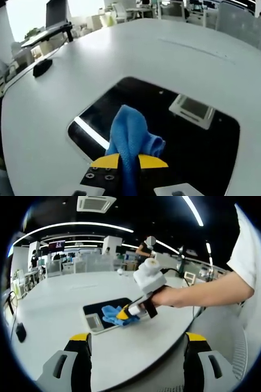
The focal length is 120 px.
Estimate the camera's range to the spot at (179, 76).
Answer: 23.7 centimeters.
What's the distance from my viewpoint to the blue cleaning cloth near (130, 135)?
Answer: 11.5 centimeters.
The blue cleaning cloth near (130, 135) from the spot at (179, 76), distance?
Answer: 17.8 centimeters.
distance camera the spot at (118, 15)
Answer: 287.0 centimeters.
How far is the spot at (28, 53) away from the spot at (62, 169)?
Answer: 206.7 centimeters.
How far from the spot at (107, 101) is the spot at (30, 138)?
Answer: 15.4 centimeters.
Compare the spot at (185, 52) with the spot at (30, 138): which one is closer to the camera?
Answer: The spot at (30, 138).
